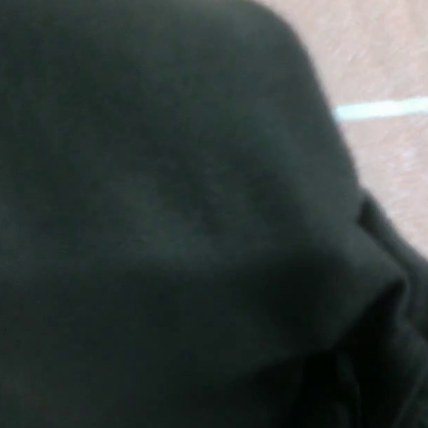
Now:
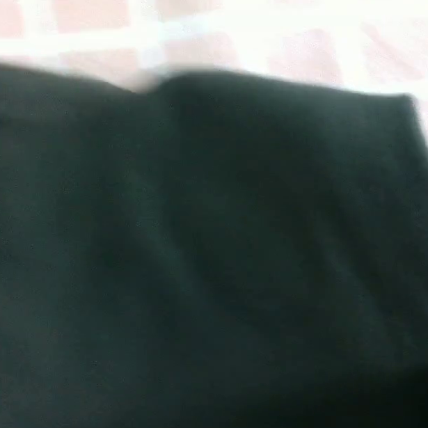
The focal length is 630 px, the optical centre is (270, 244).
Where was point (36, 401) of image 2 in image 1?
out of view
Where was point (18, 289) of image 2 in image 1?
out of view
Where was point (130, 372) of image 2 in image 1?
out of view
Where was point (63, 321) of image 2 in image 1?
out of view
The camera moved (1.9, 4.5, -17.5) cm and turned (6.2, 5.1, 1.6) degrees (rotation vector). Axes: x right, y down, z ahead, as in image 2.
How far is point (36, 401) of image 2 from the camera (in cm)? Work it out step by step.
In image 1: out of view, so can't triangulate
Depth by eye ≈ 25.8 cm
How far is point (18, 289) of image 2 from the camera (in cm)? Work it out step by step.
In image 1: out of view, so can't triangulate
Depth by eye ≈ 26.6 cm
